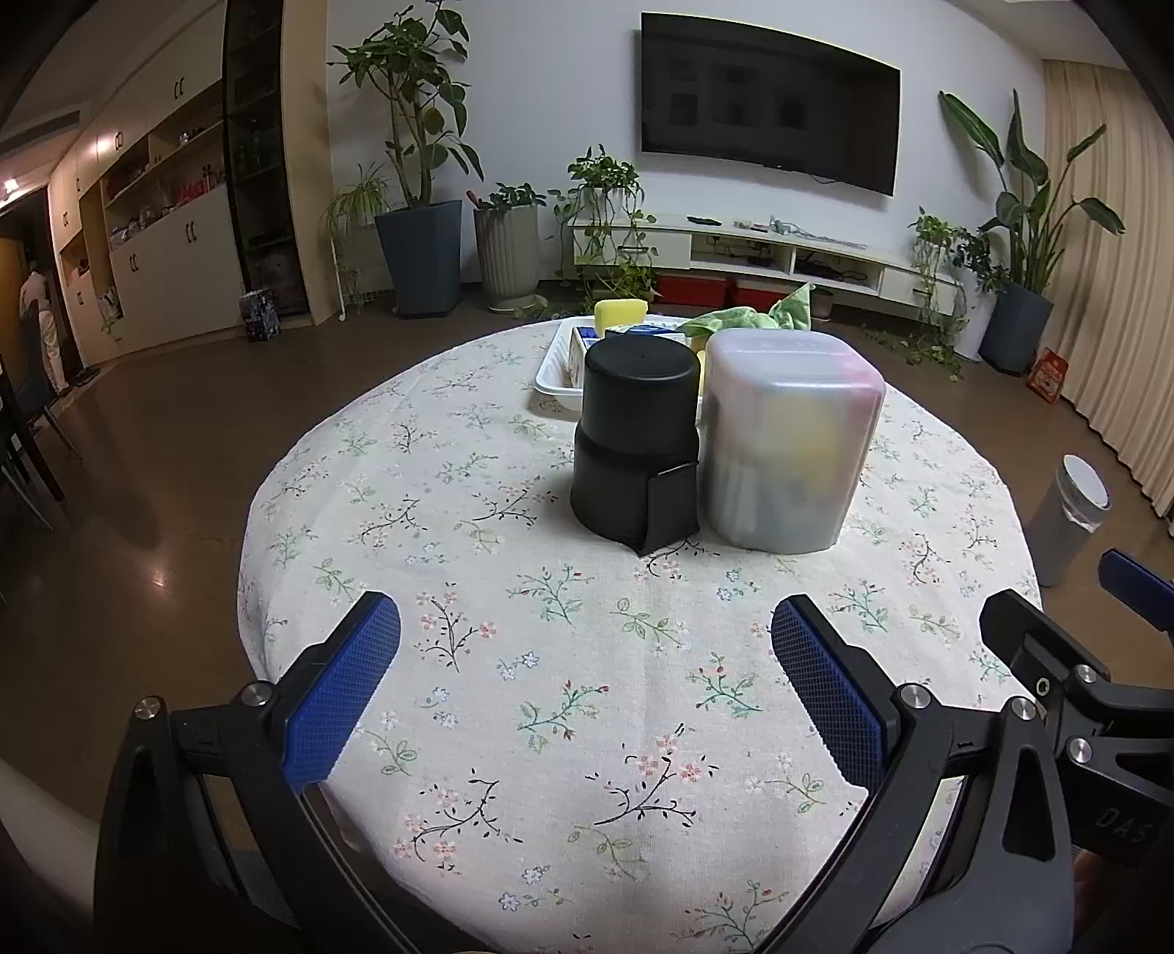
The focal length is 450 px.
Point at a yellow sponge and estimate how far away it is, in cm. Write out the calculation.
Pixel: (621, 314)
Endpoints: (594, 319), (645, 316)
Size in pixels = √((645 − 594)² + (319 − 316)²) = 51 px
Actual size ≈ 5.6 cm
Distance = focal length × actual size / size in pixels = 450 × 5.6 / 51 = 49.4 cm
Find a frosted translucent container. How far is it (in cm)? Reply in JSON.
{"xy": [789, 437], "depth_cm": 23.3}
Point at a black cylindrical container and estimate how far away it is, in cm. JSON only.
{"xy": [635, 434], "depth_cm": 25.3}
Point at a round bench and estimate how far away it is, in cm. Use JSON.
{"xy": [514, 705], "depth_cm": 20.3}
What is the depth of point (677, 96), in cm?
153.2
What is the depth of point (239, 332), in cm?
210.6
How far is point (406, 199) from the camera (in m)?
1.73
